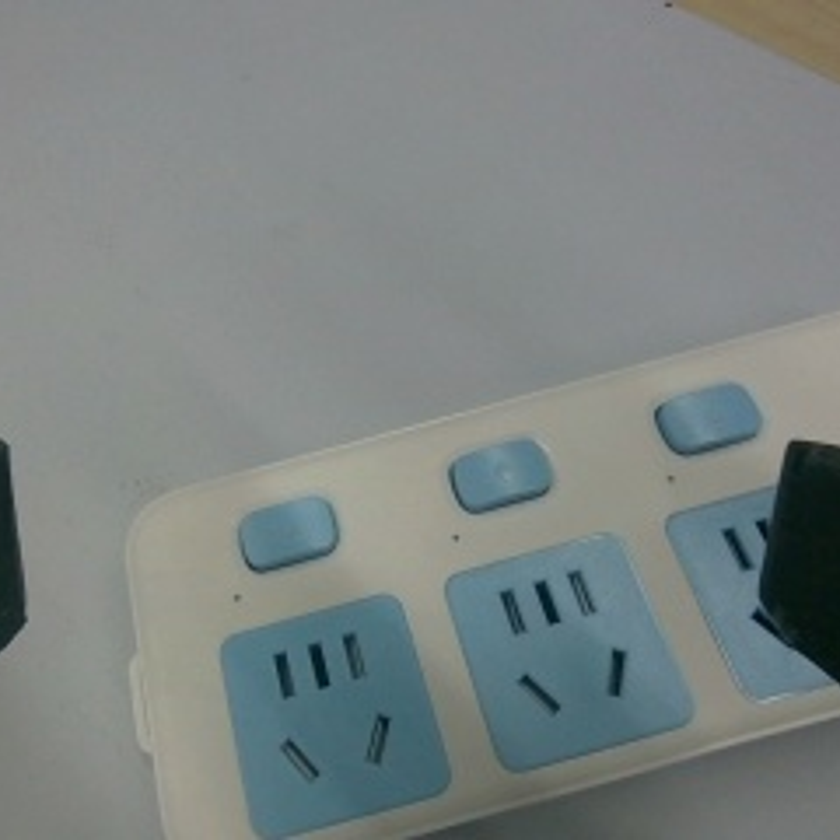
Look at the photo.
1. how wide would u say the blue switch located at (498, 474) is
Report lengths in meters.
I'd say 0.011m.
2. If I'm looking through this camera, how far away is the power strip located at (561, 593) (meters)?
The power strip located at (561, 593) sits about 0.135m away.
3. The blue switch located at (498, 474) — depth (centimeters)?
Roughly 14.4cm.
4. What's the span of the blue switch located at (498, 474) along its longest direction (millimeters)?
It measures roughly 19mm.
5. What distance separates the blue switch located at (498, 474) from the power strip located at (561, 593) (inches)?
~1.0in
